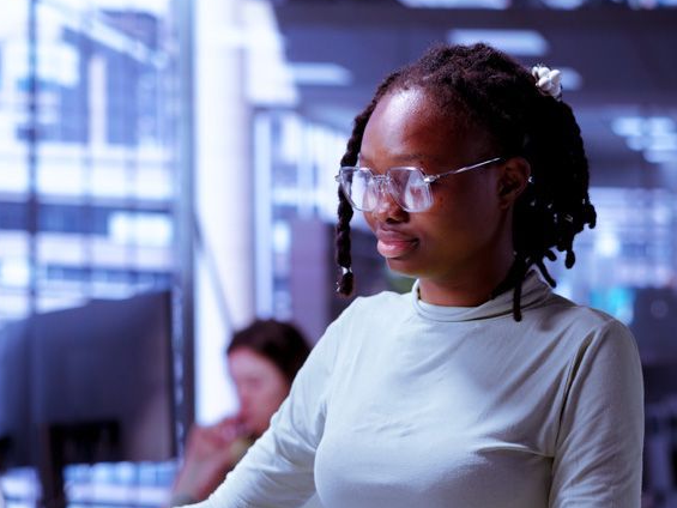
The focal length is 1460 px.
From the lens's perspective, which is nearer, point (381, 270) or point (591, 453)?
point (591, 453)

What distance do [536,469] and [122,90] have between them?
4.36 meters

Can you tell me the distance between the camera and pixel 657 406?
398 cm

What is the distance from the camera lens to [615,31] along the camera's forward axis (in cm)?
689

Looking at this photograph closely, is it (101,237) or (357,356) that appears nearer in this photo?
(357,356)

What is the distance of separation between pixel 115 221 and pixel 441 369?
404 cm

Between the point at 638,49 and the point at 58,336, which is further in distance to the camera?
the point at 638,49

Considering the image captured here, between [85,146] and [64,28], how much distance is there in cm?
44

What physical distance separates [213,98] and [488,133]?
4706 mm

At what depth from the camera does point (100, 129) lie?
5445mm

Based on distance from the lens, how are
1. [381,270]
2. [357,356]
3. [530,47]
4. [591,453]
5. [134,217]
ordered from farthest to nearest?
[530,47]
[134,217]
[381,270]
[357,356]
[591,453]

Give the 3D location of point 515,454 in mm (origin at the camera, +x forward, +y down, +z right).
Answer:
(1517, 209, 185)

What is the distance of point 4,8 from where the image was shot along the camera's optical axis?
4869 millimetres

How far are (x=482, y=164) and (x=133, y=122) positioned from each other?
166 inches

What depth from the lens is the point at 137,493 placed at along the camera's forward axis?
550cm

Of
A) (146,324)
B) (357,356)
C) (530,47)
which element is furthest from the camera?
(530,47)

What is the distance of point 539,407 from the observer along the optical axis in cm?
153

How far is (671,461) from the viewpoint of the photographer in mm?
3959

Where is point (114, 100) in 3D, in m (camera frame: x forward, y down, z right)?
(5.58, -0.59, -0.86)

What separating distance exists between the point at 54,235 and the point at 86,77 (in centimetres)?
61

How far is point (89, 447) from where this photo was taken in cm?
341

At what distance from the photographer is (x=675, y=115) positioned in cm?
705

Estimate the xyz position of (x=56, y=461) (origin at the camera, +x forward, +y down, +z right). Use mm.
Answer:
(3460, 498, -674)
